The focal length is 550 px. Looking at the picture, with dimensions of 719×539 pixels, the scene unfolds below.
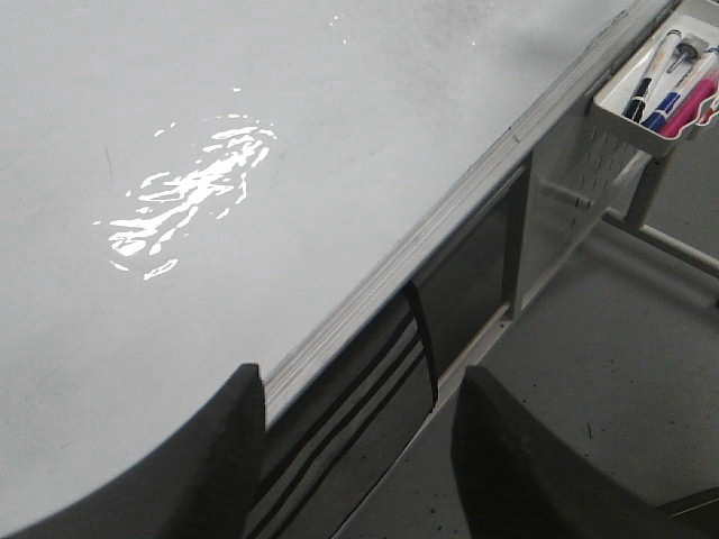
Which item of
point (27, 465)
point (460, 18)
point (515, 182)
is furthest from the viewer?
point (515, 182)

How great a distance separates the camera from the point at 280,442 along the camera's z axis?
1.267 ft

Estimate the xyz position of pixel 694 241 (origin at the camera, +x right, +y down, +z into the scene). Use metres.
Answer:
(0.712, -0.011, 1.192)

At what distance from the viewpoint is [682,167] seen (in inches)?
51.01

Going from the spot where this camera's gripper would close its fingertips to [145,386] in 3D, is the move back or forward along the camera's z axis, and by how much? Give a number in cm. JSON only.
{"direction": "forward", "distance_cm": 13.9}

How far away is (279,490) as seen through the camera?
1.376 ft

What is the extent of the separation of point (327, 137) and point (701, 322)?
3.597 ft

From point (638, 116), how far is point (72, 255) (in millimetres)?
503

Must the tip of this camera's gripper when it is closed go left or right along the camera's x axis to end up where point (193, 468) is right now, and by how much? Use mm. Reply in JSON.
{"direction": "left", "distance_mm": 22}

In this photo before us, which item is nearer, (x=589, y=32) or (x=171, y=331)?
(x=171, y=331)

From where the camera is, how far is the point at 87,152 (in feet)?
0.788

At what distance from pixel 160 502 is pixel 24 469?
21.5 cm

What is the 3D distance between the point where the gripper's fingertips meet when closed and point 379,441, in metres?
0.459

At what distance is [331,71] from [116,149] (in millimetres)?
115

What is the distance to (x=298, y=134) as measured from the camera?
0.285 meters

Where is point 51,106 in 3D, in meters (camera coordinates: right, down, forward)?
(-0.129, -0.059, 0.233)

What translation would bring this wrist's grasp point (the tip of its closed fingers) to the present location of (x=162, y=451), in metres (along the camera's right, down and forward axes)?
(-0.028, -0.004, -0.037)

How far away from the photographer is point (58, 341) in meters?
0.237

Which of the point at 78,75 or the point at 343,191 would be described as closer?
the point at 78,75

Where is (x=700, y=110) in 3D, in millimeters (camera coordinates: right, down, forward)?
(317, -127, 522)

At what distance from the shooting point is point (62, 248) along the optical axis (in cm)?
23.7

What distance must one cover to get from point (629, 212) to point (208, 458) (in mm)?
1210

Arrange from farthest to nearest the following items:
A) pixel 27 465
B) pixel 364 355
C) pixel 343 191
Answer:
pixel 364 355
pixel 343 191
pixel 27 465

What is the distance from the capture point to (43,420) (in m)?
0.238

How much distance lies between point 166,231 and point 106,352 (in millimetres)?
59

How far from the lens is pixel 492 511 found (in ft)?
0.293

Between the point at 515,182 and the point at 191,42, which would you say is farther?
the point at 515,182
